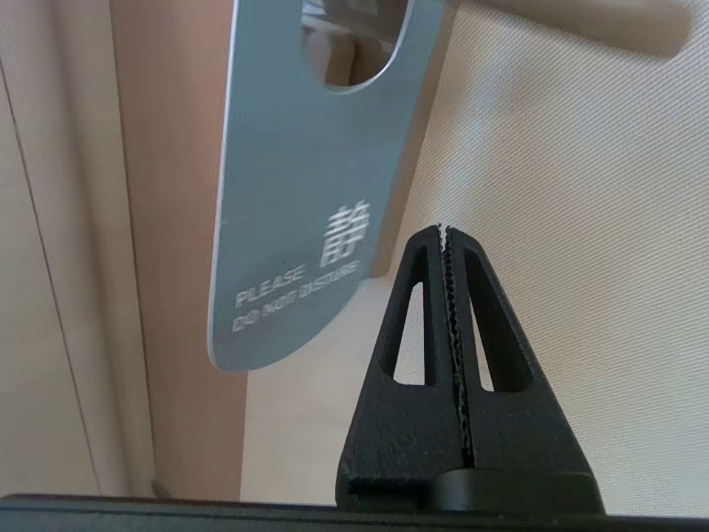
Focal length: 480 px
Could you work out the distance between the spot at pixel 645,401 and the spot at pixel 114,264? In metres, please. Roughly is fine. 0.62
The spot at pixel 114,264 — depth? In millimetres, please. 627
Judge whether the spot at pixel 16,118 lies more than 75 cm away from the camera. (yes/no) No
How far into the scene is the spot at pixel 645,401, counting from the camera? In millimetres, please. 176
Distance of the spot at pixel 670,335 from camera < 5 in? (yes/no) No
